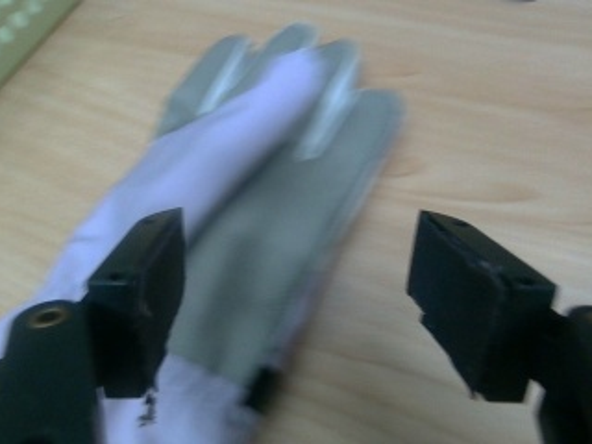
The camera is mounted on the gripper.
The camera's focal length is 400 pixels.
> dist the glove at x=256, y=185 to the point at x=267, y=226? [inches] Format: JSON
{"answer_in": 0.8}
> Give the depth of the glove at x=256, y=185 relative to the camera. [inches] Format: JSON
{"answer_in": 6.6}
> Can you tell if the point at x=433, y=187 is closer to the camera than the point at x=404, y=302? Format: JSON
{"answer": false}
